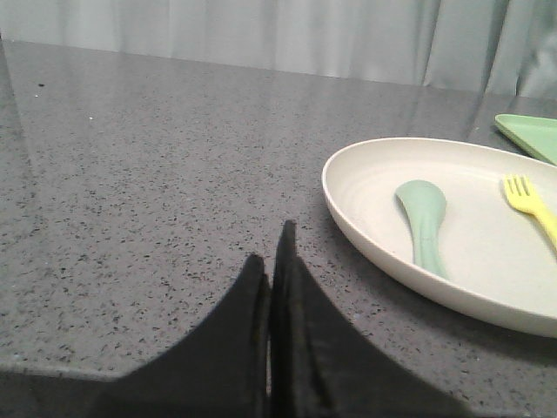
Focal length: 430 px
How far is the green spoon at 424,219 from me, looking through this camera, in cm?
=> roughly 30.1 centimetres
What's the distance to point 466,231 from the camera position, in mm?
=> roughly 305 millimetres
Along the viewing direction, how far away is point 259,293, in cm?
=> roughly 9.8 centimetres
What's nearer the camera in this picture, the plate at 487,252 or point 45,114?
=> the plate at 487,252
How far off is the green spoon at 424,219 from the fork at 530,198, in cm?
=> roughly 10.6 centimetres
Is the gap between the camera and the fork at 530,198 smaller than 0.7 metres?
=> yep
